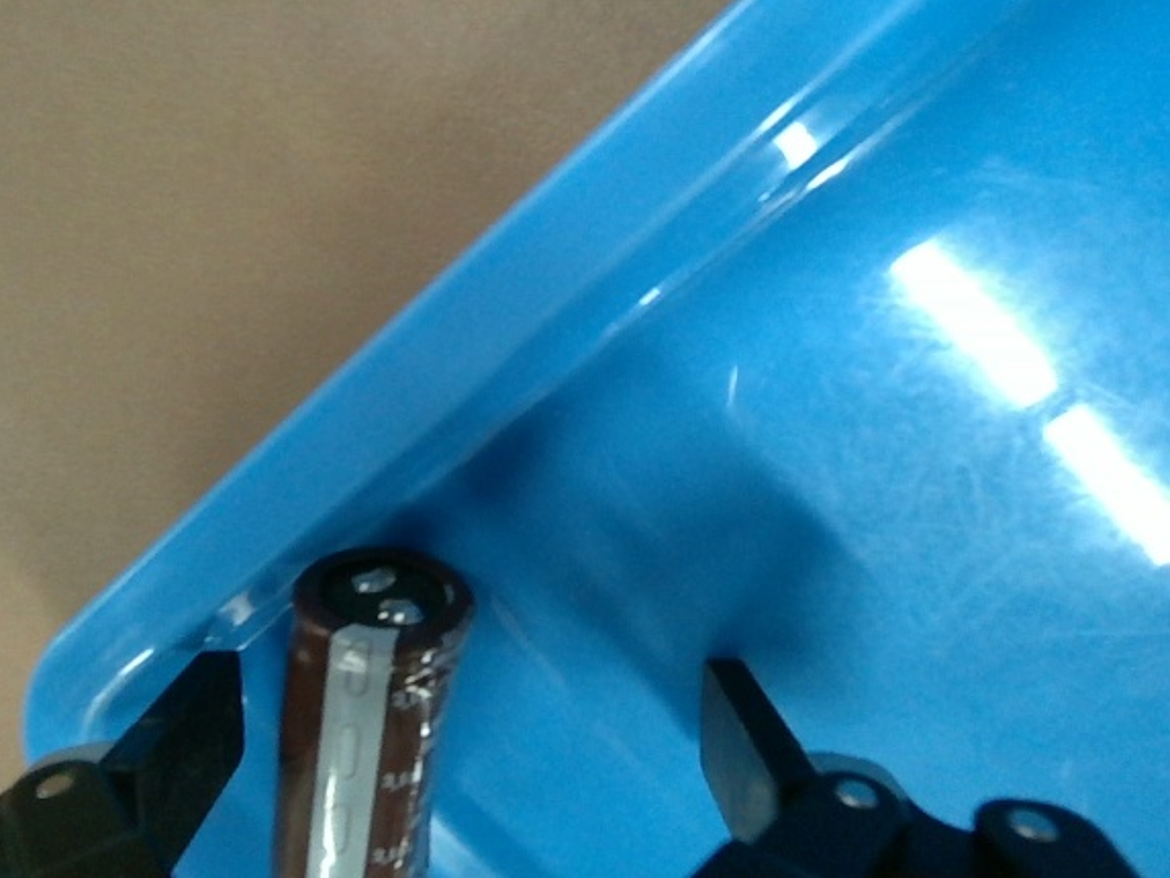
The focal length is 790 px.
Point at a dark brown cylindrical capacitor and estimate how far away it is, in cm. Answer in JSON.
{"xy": [382, 613], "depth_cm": 12.5}
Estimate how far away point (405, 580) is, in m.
0.13
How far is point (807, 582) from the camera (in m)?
0.13
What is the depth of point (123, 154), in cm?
13.2
